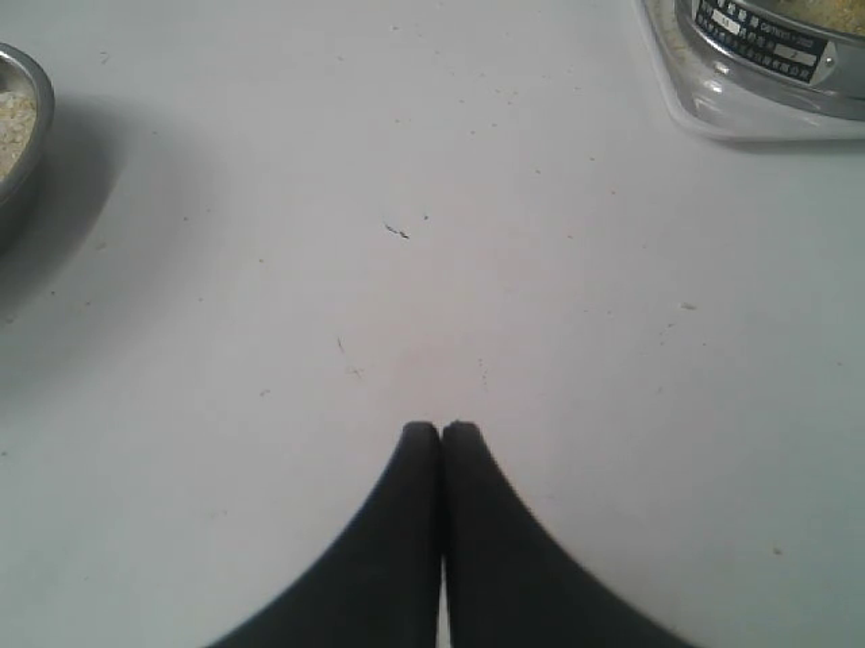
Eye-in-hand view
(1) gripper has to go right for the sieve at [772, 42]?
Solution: Yes
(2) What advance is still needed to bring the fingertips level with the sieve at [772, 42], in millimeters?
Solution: Approximately 271 millimeters
